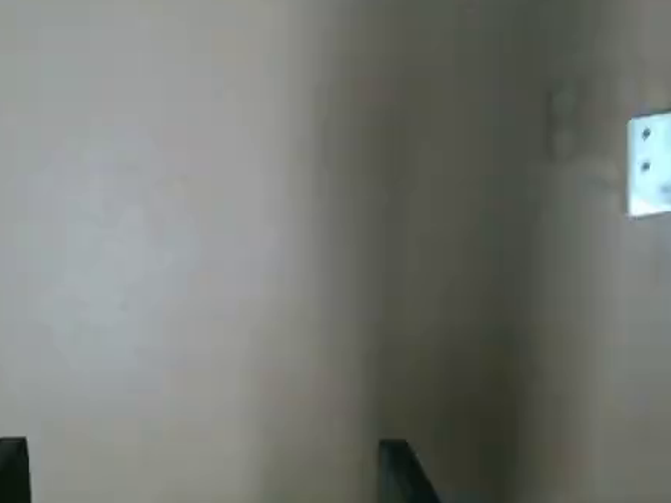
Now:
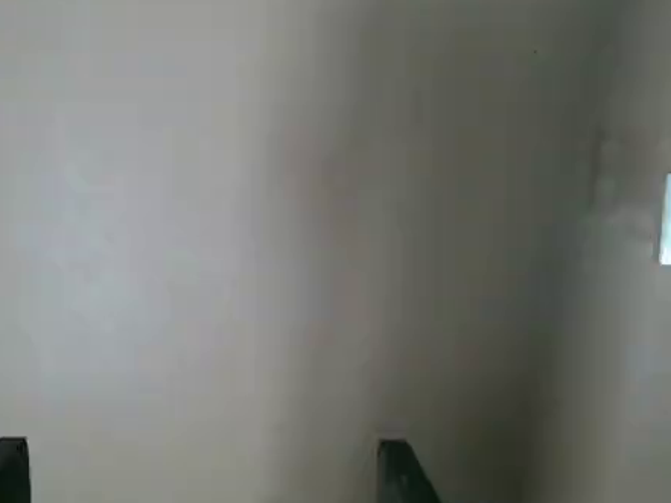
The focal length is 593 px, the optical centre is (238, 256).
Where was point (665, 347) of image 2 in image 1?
[643, 300]
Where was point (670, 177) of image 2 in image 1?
[631, 124]
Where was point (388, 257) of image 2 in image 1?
[343, 234]
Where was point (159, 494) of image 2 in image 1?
[140, 488]
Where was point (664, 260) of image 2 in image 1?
[633, 211]
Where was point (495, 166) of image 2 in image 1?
[443, 130]
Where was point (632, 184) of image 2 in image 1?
[590, 135]
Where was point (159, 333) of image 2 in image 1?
[120, 330]
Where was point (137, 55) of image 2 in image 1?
[64, 55]
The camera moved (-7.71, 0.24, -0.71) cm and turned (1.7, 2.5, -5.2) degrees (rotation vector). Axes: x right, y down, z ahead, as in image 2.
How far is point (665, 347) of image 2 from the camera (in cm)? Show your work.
In image 1: (643, 300)
Lens distortion: small
With the camera's turn undone = (643, 300) rotated by (-1.7, -2.5, 5.2) degrees = (601, 351)
Disparity in x = 601 − 665 = -64 px
Pixels from centre = 601 − 238 = 363 px
Depth = (focal length × move right − pixels from centre × move ahead) ÷ disparity = (593 × (-7.71) − 363 × (-0.71)) ÷ (-64) = (-4572.03 − (-257.73)) ÷ (-64) = -4314.3 ÷ (-64) = 67.4 cm
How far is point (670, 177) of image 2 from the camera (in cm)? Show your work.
In image 1: (631, 124)
Lens distortion: small
With the camera's turn undone = (631, 124) rotated by (-1.7, -2.5, 5.2) degrees = (602, 179)
Disparity in x = 602 − 670 = -68 px
Pixels from centre = 602 − 238 = 364 px
Depth = (focal length × move right − pixels from centre × move ahead) ÷ disparity = (593 × (-7.71) − 364 × (-0.71)) ÷ (-68) = (-4572.03 − (-258.44)) ÷ (-68) = -4313.59 ÷ (-68) = 63.4 cm
